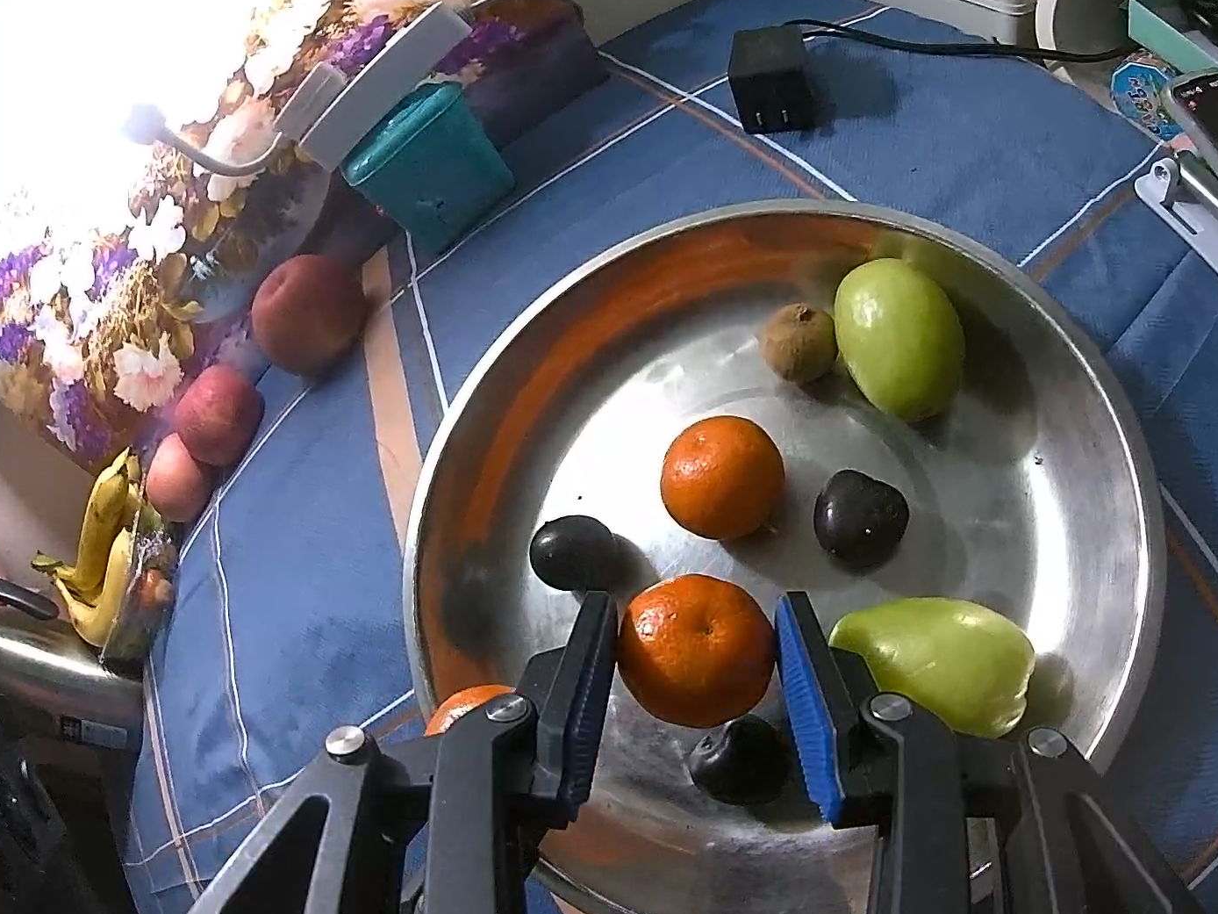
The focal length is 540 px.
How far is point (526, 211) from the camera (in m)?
0.28
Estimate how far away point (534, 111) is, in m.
0.31
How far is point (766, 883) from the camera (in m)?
0.12
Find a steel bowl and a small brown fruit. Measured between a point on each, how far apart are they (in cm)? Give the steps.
Steel bowl: pixel (1123, 481), depth ≈ 11.1 cm
Small brown fruit: pixel (798, 341), depth ≈ 16.5 cm
Difference in the image plane ≈ 9.4 cm
Depth difference = 16.5 - 11.1 = 5.4 cm
Straight-line distance = √(difference in the image plane² + depth difference²) = √(9.4² + 5.4²) = 10.8 cm
